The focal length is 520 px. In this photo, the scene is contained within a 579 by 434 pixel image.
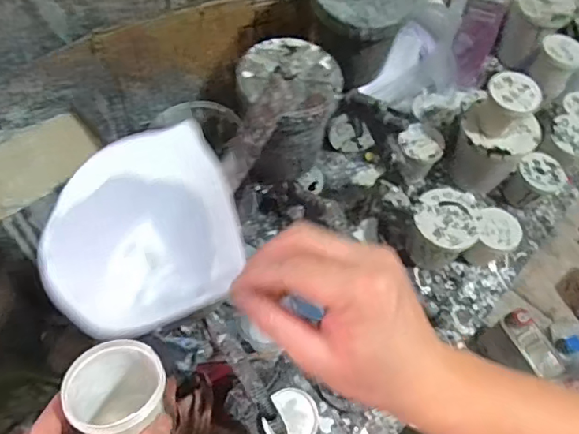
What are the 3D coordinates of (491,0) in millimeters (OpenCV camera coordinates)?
(303, -324, 785)

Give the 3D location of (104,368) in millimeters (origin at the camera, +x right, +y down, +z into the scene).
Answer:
(-141, 116, 401)

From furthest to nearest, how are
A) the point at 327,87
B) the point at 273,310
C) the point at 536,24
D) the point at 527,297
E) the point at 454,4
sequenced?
the point at 527,297 → the point at 454,4 → the point at 536,24 → the point at 327,87 → the point at 273,310

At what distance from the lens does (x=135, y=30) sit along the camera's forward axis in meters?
0.596

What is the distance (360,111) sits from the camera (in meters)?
0.677

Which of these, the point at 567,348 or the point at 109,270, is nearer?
the point at 109,270

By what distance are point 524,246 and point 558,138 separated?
171 millimetres

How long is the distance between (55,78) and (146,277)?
34.4 centimetres

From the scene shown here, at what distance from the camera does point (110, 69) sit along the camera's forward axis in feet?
2.023

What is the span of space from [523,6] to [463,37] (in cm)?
12.8

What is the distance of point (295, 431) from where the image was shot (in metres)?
0.655

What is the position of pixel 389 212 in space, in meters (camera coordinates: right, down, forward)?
(0.156, -0.007, 0.822)

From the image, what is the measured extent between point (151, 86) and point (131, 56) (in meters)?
0.055

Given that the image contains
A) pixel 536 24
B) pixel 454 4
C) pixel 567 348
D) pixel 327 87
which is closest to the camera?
pixel 327 87

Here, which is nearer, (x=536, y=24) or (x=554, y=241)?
(x=536, y=24)

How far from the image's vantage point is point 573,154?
0.780m

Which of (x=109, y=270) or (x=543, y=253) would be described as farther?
(x=543, y=253)

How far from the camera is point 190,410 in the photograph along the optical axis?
24.52 inches

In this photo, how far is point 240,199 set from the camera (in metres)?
0.792

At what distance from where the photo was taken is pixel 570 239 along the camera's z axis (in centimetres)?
150.0

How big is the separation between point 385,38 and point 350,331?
0.369m

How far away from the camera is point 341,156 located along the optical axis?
856mm

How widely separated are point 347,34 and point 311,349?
13.88 inches
